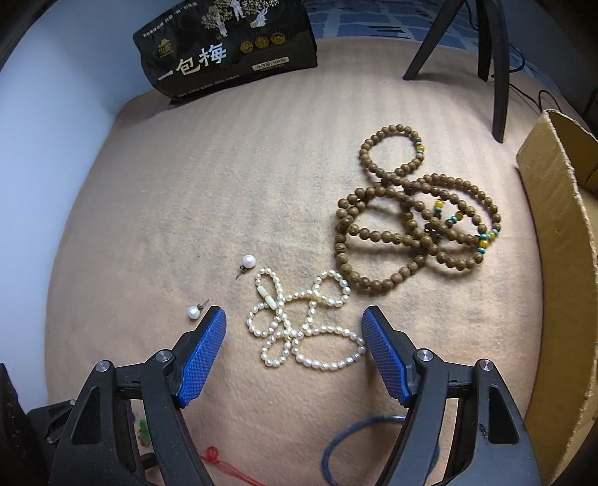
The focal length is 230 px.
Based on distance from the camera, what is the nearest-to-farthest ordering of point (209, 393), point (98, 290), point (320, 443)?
point (320, 443) < point (209, 393) < point (98, 290)

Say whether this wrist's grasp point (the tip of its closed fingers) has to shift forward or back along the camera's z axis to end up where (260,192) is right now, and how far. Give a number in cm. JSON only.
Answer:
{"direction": "forward", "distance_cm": 3.6}

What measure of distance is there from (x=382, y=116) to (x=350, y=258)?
0.13m

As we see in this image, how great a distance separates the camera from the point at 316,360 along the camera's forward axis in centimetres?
11.6

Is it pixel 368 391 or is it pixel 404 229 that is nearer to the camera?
pixel 368 391

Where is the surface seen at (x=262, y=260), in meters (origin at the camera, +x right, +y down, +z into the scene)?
(-0.021, 0.008, 0.146)

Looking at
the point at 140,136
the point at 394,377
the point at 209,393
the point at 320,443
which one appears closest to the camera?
the point at 394,377

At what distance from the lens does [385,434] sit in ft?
0.29

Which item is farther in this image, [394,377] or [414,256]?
[414,256]

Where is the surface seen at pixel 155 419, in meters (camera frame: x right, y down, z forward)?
(-0.040, 0.049, 0.043)

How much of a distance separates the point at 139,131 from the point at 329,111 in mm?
320

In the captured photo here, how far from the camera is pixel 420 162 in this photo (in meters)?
0.14

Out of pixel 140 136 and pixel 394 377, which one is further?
pixel 140 136

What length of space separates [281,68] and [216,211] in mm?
208

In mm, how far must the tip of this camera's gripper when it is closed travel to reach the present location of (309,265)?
28

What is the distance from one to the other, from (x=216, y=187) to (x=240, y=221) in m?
0.04

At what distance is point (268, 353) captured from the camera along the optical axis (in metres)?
0.12

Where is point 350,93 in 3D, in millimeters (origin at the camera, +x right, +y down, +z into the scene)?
(54, -153, 184)

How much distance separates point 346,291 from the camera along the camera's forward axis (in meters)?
0.12

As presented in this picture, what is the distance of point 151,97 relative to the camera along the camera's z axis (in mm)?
331

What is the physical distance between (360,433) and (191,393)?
9.4 cm

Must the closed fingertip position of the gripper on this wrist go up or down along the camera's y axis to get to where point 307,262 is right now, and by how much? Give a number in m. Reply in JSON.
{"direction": "up", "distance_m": 0.028}

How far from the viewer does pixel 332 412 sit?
102 millimetres

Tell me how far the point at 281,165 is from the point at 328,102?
0.09 metres

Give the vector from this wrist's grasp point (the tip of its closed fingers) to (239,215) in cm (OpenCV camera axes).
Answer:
(-4.2, -6.0, 3.4)

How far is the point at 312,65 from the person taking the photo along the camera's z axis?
220 mm

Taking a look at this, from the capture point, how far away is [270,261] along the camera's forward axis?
144 mm
